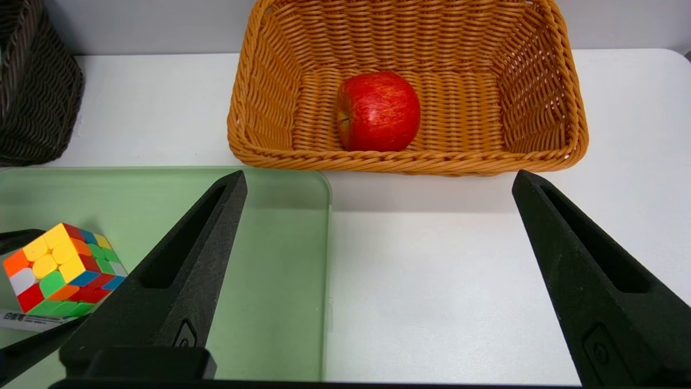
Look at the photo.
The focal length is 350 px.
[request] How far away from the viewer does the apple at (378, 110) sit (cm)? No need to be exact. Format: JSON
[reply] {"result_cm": 30}
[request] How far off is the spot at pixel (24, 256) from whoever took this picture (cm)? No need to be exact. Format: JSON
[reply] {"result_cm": 30}
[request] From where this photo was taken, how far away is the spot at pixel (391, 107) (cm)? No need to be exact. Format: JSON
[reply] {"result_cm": 30}
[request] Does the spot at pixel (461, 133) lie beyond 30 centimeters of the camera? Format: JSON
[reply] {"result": true}
